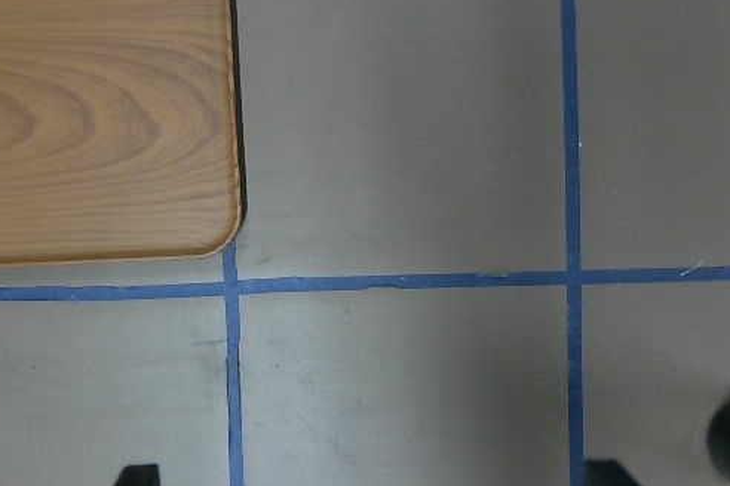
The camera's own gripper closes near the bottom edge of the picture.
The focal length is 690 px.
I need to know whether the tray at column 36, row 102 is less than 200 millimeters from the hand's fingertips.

no

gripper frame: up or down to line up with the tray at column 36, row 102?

up

